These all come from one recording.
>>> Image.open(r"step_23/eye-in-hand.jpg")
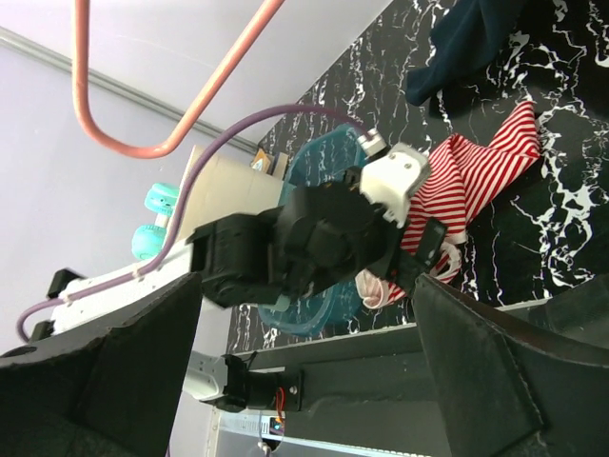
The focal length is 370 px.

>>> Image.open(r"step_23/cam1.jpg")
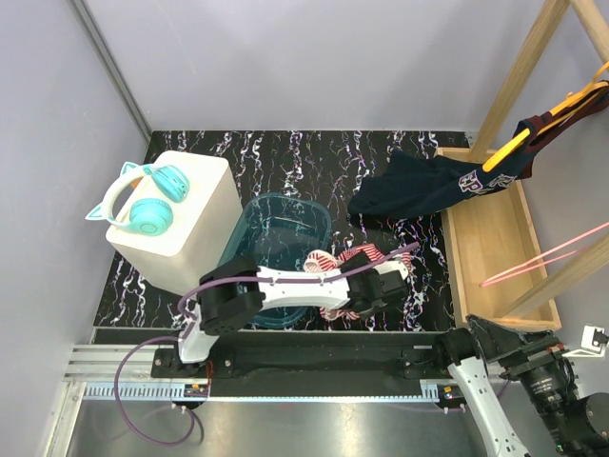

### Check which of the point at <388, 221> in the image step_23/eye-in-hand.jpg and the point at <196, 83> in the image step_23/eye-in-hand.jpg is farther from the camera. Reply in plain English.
Seen from the camera, of the point at <388, 221> in the image step_23/eye-in-hand.jpg and the point at <196, 83> in the image step_23/eye-in-hand.jpg the further one is the point at <196, 83> in the image step_23/eye-in-hand.jpg.

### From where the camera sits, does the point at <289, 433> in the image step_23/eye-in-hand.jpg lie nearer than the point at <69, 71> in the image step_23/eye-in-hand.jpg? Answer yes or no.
yes

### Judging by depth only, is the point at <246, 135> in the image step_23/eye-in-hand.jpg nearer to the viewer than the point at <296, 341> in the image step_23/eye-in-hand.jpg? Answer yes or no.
no

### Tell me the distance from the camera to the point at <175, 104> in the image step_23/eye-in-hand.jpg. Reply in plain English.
The depth of the point at <175, 104> in the image step_23/eye-in-hand.jpg is 113.3cm.

